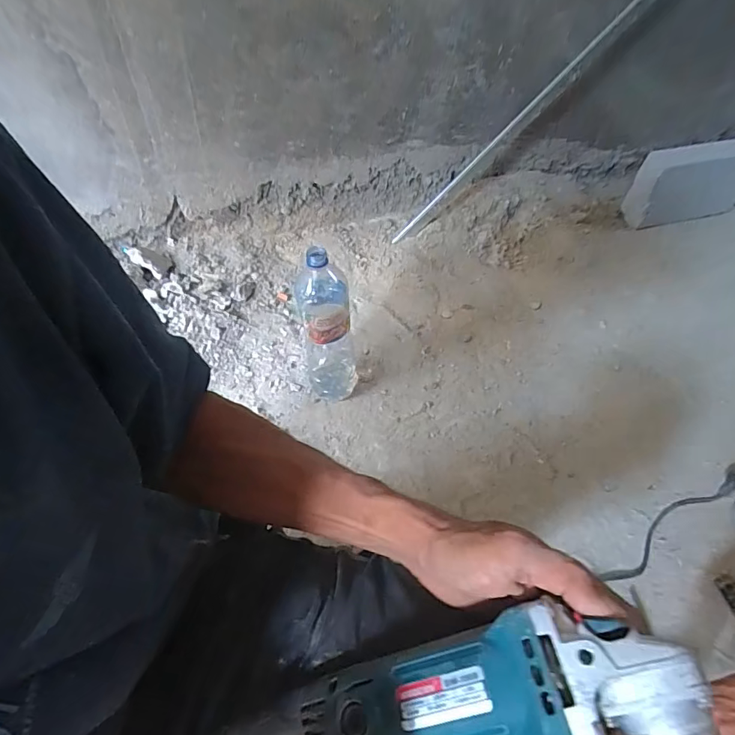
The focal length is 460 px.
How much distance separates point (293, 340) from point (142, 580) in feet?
2.239

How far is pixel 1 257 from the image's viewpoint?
0.555 ft

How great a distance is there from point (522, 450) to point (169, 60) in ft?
2.981

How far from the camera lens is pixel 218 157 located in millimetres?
932

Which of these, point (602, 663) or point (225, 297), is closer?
point (602, 663)

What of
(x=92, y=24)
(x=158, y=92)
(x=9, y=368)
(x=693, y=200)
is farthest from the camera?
(x=693, y=200)

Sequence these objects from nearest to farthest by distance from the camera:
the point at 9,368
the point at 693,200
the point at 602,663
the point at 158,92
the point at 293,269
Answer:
the point at 9,368, the point at 602,663, the point at 158,92, the point at 293,269, the point at 693,200

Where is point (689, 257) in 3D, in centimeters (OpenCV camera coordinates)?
(79.7, -27.1, 114.2)

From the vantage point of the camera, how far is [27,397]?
18.4cm

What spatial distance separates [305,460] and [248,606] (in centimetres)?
12.9

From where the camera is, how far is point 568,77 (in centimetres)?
101.3

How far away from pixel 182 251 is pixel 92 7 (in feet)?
1.442

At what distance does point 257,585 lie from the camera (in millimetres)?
357

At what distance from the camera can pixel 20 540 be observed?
189mm

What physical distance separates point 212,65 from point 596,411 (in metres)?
0.955

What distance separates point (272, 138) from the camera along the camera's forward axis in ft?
3.060

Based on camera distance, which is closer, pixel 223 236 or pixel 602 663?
pixel 602 663

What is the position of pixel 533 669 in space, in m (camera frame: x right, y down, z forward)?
(0.081, 0.148, 0.226)

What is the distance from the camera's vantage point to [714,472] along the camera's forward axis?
2.703 ft

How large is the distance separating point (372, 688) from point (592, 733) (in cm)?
11.4

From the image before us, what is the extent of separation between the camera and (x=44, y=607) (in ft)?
0.658

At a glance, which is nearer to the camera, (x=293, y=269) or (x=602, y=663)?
(x=602, y=663)

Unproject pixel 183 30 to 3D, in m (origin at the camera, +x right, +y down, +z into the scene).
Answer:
(-0.316, -0.577, 0.792)
